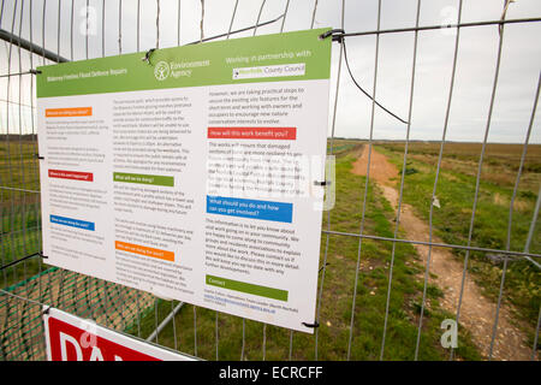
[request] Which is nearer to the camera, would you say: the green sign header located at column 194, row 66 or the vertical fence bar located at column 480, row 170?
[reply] vertical fence bar
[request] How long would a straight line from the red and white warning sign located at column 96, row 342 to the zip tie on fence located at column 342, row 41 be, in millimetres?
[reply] 656
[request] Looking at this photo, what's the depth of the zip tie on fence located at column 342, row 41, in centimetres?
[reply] 45.1
